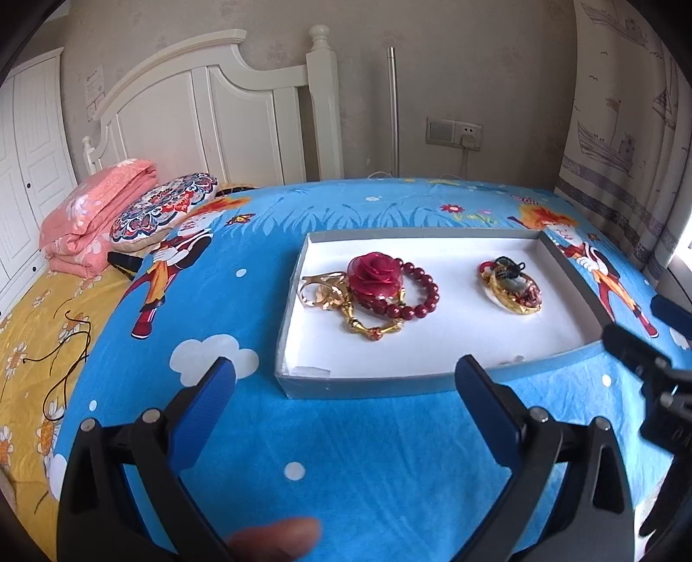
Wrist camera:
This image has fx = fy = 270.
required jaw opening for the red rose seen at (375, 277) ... 4.9cm
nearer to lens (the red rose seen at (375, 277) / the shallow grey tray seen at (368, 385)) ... the shallow grey tray
